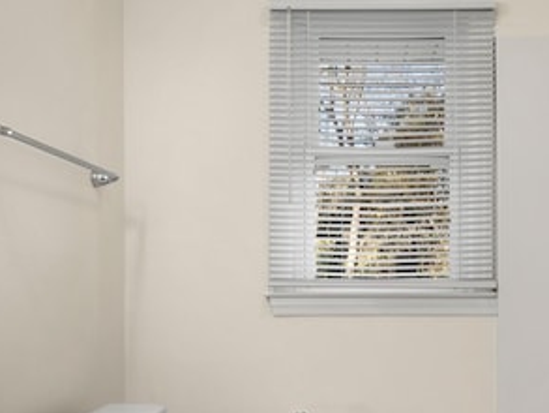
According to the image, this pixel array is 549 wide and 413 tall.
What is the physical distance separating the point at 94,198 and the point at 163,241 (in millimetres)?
281

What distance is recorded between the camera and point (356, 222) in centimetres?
217

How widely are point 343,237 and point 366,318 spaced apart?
0.29m

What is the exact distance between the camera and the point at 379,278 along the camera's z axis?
2136 mm

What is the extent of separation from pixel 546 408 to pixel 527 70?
1150mm

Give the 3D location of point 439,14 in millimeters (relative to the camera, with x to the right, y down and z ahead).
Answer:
(569, -652, 2197)

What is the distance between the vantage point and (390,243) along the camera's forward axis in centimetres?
214

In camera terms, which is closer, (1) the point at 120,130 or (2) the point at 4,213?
(2) the point at 4,213

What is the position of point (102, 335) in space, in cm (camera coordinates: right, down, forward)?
(-53, 41, 210)

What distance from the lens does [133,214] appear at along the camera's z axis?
231cm

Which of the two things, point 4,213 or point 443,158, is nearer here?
point 4,213

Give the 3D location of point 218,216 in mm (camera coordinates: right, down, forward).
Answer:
(-182, 41, 2253)

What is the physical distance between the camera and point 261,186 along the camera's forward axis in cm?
224

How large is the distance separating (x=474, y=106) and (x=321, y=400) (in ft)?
3.72

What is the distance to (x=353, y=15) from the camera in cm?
225

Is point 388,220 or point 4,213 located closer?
point 4,213

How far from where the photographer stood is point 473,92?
2.15 metres

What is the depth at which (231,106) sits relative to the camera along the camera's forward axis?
90.1 inches

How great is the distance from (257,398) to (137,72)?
1.19 meters

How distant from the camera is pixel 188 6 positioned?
2.35 m

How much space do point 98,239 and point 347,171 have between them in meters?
0.83
